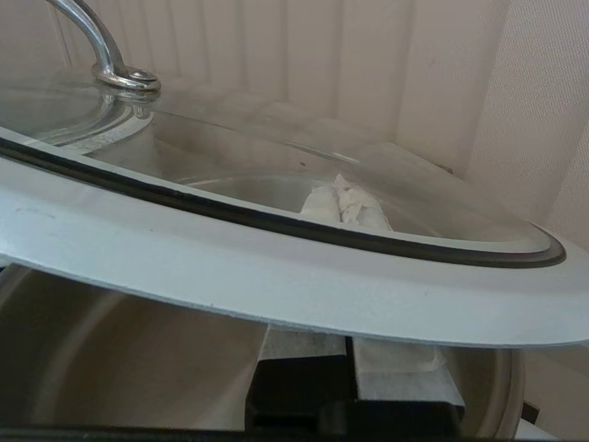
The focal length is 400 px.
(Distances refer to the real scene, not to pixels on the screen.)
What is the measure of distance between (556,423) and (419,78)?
30.6 centimetres

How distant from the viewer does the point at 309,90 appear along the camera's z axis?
1.508 feet

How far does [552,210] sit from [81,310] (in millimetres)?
395

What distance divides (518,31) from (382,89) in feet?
0.424

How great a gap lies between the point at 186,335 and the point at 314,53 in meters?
0.322

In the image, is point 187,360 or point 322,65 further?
point 322,65

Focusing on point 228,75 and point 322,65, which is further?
point 228,75

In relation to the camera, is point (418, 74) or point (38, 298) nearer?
point (38, 298)

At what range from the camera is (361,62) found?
0.403 m

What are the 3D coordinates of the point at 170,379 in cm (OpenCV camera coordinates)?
(-9.7, 12.5, 31.1)

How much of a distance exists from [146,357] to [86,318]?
2.23 inches

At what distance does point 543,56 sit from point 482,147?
84 mm

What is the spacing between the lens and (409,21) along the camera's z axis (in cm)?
35.5

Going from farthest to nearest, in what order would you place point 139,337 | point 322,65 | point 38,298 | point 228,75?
point 228,75, point 322,65, point 139,337, point 38,298

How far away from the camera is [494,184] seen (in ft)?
1.152

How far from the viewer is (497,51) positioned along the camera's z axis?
315 millimetres

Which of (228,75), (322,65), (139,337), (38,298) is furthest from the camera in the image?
(228,75)

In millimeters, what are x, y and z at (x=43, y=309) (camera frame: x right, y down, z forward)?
(-178, 63, 282)

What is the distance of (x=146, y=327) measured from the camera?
343 millimetres

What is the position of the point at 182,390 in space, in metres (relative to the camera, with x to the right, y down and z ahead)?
(-0.086, 0.130, 0.303)

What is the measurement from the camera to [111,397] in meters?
0.292

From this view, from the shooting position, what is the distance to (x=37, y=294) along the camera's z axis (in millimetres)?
278

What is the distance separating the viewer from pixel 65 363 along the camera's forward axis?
11.34 inches
